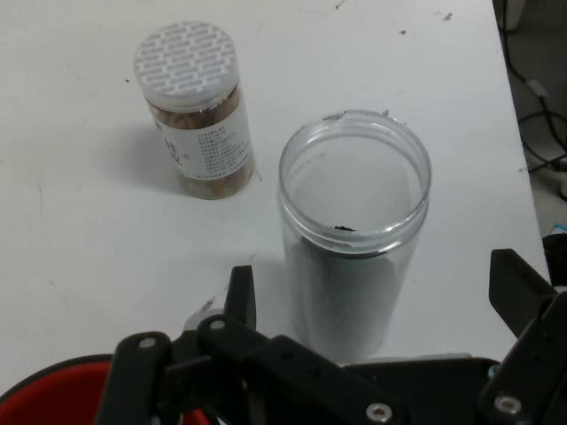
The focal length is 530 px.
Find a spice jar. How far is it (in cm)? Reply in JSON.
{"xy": [186, 68], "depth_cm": 32.8}
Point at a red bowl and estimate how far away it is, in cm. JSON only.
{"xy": [62, 394], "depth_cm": 29.9}
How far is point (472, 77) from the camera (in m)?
0.47
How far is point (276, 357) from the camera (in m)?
0.11
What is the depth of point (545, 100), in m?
1.13
